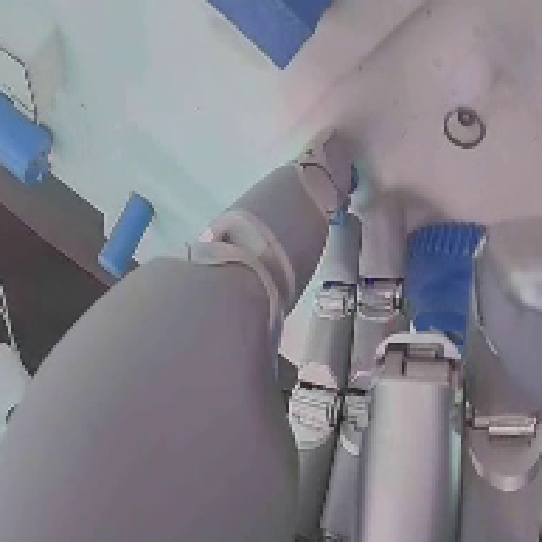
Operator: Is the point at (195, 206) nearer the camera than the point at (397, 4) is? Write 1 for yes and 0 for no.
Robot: 0
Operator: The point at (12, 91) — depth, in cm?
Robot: approx. 17.6 cm
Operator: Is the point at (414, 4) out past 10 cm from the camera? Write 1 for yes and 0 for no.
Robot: 0
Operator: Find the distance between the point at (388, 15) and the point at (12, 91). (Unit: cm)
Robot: approx. 19.9 cm
